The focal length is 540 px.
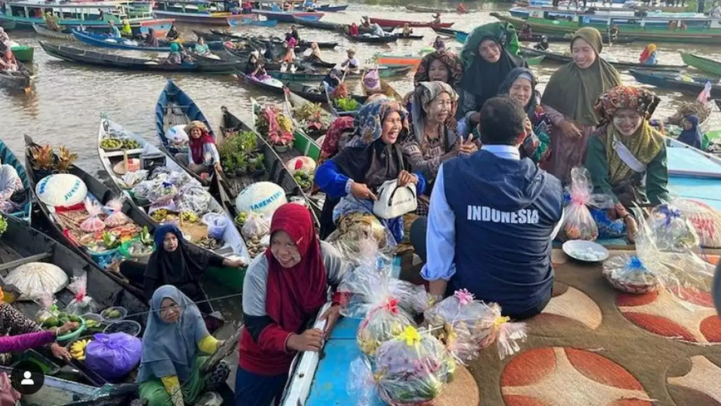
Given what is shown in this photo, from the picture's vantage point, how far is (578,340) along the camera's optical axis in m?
2.82

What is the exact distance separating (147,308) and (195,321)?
147cm

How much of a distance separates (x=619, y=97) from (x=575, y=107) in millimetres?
910

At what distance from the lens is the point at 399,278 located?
3.50m

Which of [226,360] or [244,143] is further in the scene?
[244,143]

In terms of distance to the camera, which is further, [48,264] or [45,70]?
[45,70]

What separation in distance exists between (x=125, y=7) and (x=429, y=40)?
14.2 m

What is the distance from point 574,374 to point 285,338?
145 cm

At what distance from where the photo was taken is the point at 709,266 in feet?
11.0

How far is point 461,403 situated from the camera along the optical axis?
240 cm

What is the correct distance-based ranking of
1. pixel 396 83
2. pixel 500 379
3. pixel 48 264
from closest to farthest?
pixel 500 379 → pixel 48 264 → pixel 396 83

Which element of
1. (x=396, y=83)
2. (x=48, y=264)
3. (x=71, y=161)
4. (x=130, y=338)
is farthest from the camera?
(x=396, y=83)

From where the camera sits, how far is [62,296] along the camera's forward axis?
5.86 meters

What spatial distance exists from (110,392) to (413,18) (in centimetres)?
3125

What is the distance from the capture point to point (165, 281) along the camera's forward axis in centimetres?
539

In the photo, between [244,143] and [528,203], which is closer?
[528,203]

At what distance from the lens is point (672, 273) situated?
323 cm

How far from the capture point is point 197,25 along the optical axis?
94.1 feet

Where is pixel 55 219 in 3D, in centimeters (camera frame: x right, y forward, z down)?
(-404, 714, 22)

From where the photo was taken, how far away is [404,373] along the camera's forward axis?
7.45ft

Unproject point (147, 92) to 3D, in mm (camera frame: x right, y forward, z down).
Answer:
(-6635, 16797, -3436)

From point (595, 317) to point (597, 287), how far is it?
0.36 metres

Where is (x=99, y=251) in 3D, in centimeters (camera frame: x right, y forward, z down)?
(-319, 658, 60)
